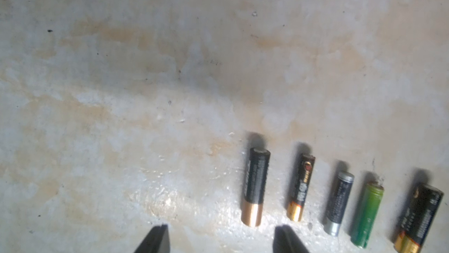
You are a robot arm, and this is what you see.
Euclidean distance to the thin battery at (342,187) from fingertips: 9.8 centimetres
TCP approach offset of the dark battery at (426,200): 4.8 centimetres
the dark battery at (426,200) left or right of hand: Right
